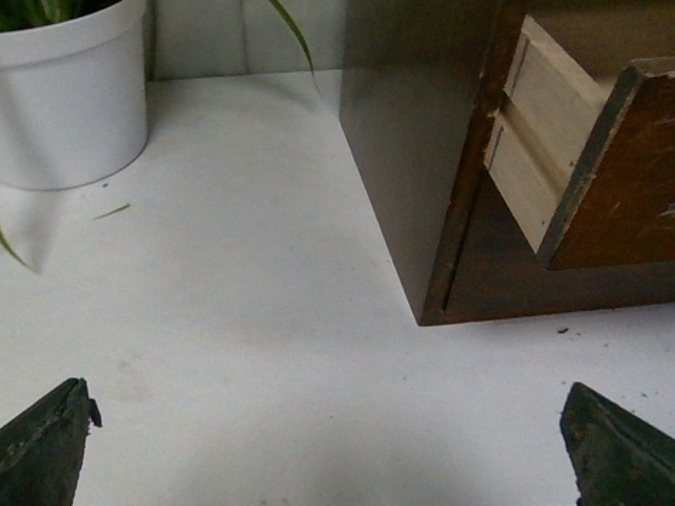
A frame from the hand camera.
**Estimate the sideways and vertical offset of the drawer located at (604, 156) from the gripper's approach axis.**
right by 8.4 cm; up by 2.2 cm

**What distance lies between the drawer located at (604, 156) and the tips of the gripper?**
11.7 cm

